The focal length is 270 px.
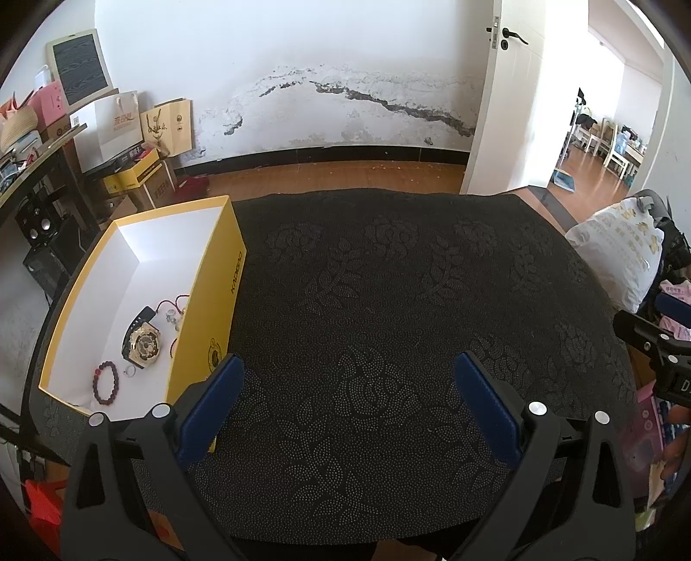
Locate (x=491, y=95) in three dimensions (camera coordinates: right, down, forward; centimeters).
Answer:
(63.2, -80.4, 81.4)

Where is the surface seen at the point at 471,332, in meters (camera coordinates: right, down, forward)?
(0.164, 0.069, 0.317)

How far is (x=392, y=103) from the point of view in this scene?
51.45 inches

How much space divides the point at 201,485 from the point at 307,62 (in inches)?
65.84

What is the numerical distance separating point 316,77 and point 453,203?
1.23 meters

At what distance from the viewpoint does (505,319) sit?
327 millimetres

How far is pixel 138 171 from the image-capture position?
92.5cm

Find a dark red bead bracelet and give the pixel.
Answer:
[105, 383]

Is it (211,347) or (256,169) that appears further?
(256,169)

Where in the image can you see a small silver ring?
(130,370)

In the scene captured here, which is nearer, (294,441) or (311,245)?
(294,441)

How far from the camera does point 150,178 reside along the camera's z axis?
3.430 feet

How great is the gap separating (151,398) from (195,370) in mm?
130

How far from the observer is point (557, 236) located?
458 millimetres

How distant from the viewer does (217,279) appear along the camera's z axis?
0.28 m

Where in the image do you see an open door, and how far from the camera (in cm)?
[509,95], 84.5 cm

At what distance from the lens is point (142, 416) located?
8.85 inches

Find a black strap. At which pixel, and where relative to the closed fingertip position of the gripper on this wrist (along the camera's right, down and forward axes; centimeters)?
(145, 341), offset (-25.8, 4.4, 13.2)

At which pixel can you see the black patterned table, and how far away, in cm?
(388, 323), 32.8 cm

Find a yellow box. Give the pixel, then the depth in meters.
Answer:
(206, 297), 0.251 meters

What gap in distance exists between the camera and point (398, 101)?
1300 millimetres

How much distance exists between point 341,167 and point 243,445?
5.097ft

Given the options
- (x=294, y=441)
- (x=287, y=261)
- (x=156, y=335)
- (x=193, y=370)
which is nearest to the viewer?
(x=193, y=370)
